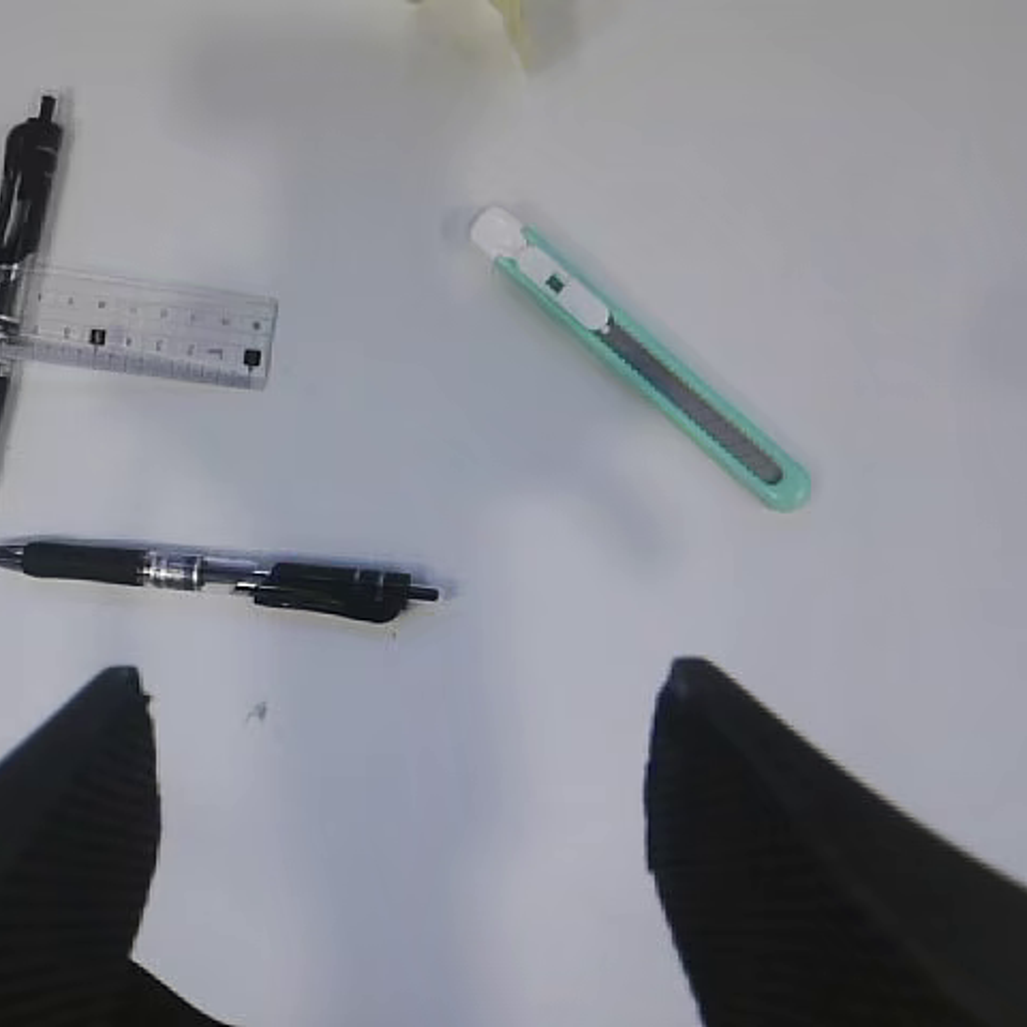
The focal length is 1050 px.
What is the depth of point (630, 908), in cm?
31.3
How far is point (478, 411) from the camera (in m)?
0.33
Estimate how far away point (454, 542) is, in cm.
32.6
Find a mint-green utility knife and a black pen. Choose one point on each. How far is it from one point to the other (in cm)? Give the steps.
Mint-green utility knife: pixel (745, 450), depth ~ 30.9 cm
Black pen: pixel (360, 593), depth ~ 31.9 cm
Offset in the image plane ~ 12.2 cm
Depth offset = 31.9 - 30.9 = 1.0 cm
Straight-line distance = sqrt(offset in the image plane**2 + depth offset**2) = sqrt(12.2**2 + 1.0**2) = 12.2 cm
